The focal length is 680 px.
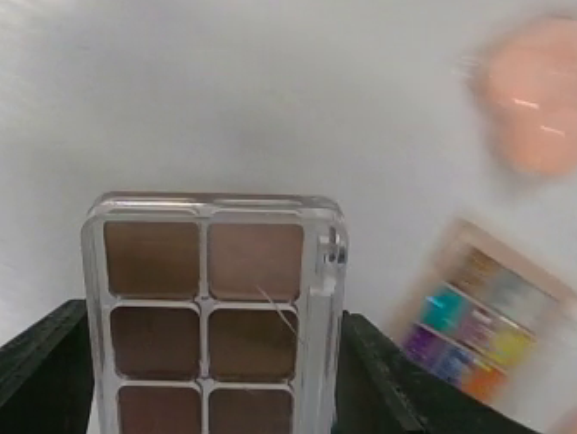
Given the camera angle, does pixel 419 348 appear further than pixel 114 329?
Yes

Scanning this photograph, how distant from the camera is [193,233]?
136 millimetres

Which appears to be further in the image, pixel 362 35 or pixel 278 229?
pixel 362 35

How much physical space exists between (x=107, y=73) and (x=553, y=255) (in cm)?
19.5

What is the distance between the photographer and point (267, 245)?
13.7cm

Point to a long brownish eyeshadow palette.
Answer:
[212,422]

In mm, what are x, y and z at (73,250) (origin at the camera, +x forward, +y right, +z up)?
(236, -77, -12)

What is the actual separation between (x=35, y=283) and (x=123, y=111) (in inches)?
2.72

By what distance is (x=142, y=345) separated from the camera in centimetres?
14.8

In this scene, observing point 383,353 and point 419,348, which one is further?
point 419,348

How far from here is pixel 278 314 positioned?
0.478 feet

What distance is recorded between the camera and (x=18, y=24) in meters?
0.212

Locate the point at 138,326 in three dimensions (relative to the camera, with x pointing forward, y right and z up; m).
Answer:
(0.146, -0.033, -0.024)

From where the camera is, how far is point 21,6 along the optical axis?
0.692 feet

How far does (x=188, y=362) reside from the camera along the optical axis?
151 millimetres

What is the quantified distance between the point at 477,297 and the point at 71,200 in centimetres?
16.8

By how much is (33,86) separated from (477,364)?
0.211 metres

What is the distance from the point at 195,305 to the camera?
14.4cm
